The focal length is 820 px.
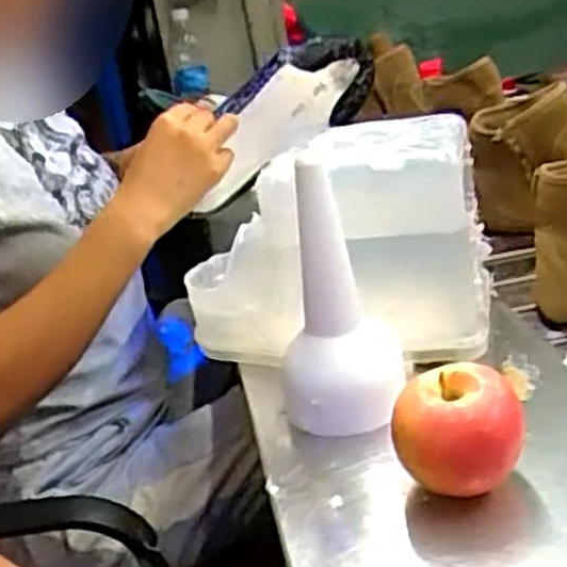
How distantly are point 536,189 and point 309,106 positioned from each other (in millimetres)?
299

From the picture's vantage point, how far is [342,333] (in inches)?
22.15

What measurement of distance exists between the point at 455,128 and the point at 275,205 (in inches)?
6.09

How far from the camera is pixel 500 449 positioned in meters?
0.444

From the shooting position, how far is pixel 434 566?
442 mm

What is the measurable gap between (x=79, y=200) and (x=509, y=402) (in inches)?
21.41

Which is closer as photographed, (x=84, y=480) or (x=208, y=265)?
(x=208, y=265)

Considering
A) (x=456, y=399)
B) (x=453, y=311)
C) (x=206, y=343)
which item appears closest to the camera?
(x=456, y=399)

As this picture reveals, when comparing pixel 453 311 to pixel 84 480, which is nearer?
pixel 453 311

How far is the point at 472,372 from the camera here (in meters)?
0.475

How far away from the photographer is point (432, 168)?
58.1 centimetres

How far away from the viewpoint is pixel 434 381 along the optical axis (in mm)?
476

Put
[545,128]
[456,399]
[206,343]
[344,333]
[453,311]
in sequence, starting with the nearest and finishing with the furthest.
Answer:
[456,399], [344,333], [453,311], [206,343], [545,128]

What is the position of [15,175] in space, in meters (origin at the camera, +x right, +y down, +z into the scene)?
(-0.257, -0.104, 0.814)

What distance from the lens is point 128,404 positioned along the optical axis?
36.39 inches

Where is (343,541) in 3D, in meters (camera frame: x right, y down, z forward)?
(0.035, 0.149, 0.468)

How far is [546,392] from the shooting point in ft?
1.910

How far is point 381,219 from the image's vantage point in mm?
611

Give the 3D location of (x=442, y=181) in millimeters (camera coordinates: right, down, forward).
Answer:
(113, -72, 579)

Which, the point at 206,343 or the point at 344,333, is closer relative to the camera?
the point at 344,333

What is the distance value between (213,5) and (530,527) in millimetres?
1289

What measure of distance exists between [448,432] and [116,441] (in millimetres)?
538

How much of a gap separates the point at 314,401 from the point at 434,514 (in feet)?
0.400
